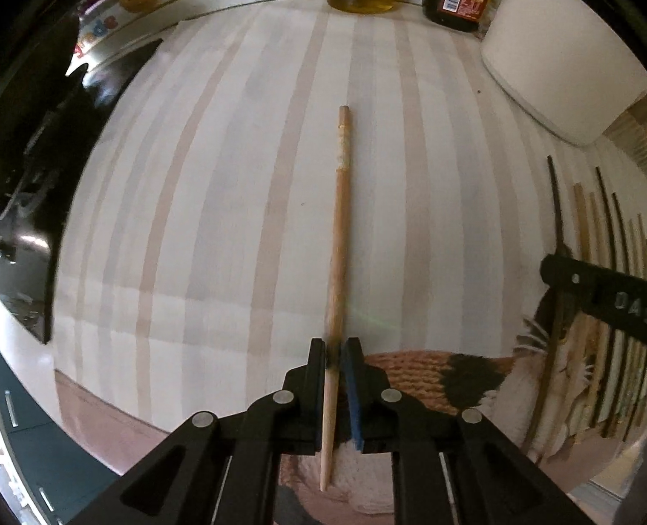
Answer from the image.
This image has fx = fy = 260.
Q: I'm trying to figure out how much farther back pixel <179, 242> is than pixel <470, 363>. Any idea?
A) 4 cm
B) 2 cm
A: B)
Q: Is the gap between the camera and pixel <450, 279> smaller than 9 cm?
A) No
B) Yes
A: A)
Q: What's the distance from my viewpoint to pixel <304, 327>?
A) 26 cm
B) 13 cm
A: B)
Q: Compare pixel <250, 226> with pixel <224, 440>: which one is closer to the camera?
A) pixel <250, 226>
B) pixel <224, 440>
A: B)
